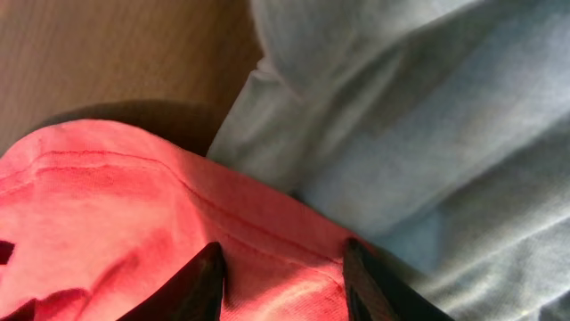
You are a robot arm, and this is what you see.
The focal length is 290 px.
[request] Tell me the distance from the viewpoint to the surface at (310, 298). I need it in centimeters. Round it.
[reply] about 10 centimeters
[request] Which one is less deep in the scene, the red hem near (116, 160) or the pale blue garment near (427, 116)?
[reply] the pale blue garment
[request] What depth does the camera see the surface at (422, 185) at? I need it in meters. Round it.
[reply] about 0.09 meters
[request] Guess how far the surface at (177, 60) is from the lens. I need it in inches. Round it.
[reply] about 4 inches
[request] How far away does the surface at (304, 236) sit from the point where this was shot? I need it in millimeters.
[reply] about 97 millimeters
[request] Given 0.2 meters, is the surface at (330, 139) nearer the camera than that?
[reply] yes
